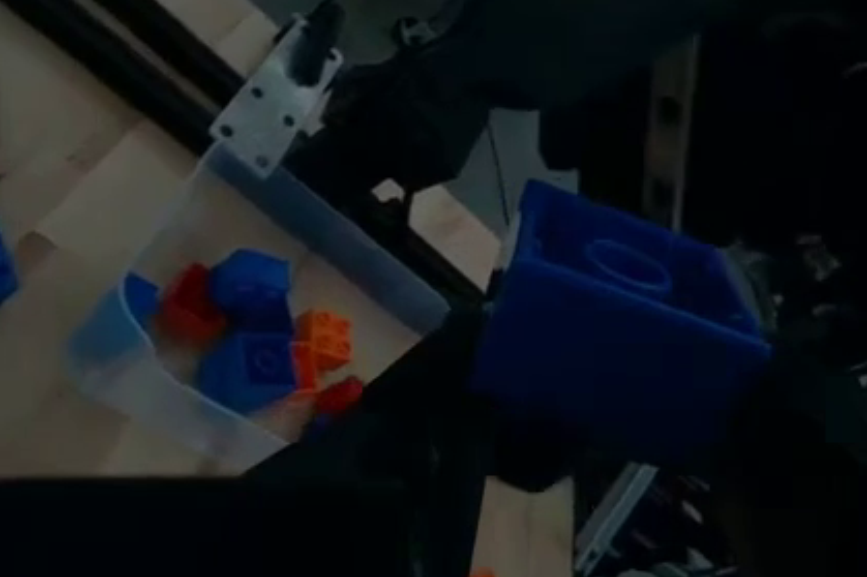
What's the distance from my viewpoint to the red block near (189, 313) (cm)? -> about 36.6 centimeters
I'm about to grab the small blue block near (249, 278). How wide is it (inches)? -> about 1.6 inches
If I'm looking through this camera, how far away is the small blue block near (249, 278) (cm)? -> about 36.8 centimeters
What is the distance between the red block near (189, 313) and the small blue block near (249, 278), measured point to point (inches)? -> about 1.5 inches
